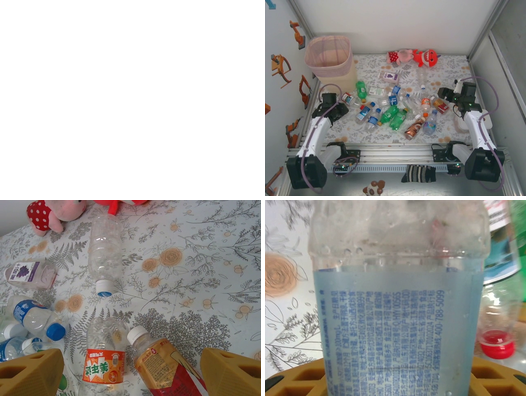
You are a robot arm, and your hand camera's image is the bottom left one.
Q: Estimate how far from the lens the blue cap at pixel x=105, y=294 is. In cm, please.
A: Roughly 27.9 cm
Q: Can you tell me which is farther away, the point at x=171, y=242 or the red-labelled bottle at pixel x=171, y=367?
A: The point at x=171, y=242
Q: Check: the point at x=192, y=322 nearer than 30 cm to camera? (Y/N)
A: Y
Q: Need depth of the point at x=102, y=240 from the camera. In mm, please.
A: Roughly 285 mm
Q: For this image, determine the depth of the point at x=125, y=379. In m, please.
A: Roughly 0.247 m
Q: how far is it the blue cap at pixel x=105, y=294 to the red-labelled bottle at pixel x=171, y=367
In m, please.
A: Roughly 0.159 m
